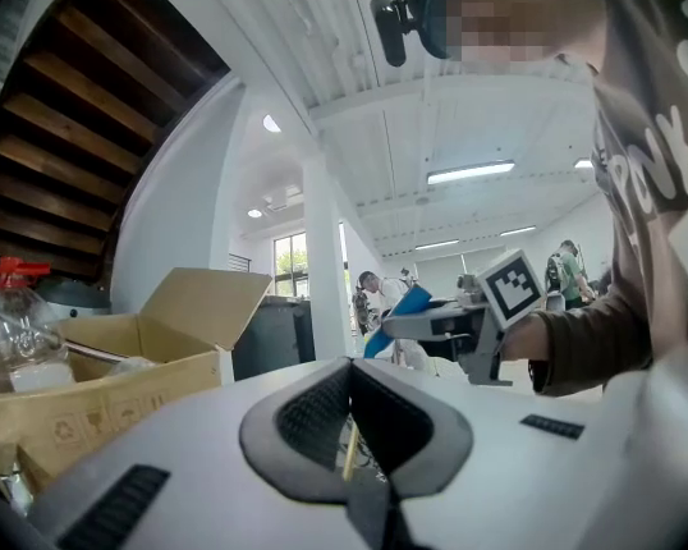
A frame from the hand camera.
the spot at pixel (514, 230) depth from viewpoint: 12.6 feet.
depth reading for the spot at pixel (435, 106): 4.4 feet.
closer one (the spot at pixel (196, 127), the spot at pixel (468, 106)): The spot at pixel (196, 127).
camera-to-spot at pixel (403, 348) distance: 6.1 feet.
